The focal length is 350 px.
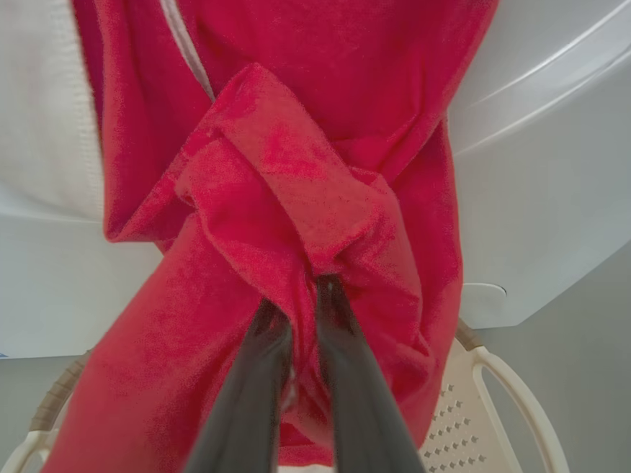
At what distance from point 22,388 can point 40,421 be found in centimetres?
22.5

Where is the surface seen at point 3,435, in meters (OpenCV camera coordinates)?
(-0.316, 0.204, 0.335)

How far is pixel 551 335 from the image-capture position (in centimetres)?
39.3

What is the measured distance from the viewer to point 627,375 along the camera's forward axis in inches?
14.48

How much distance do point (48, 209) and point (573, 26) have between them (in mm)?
235

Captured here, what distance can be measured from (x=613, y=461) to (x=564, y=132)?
13.97 inches

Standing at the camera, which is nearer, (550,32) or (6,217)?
(550,32)

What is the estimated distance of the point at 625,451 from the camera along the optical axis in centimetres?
32.8

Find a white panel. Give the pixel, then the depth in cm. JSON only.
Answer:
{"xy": [602, 158], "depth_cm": 15.9}

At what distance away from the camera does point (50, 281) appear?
8.30 inches

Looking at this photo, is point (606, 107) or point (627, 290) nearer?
point (606, 107)

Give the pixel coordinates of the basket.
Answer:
[516,399]

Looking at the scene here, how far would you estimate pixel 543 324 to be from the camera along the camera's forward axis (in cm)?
39.8

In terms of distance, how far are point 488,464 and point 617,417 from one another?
229mm

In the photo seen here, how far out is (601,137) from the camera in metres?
0.148

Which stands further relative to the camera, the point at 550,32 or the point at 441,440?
the point at 441,440

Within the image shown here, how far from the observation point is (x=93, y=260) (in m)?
0.197

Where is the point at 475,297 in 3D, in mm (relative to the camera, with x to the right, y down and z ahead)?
(129, 49, 289)

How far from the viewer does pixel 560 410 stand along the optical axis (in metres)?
0.350
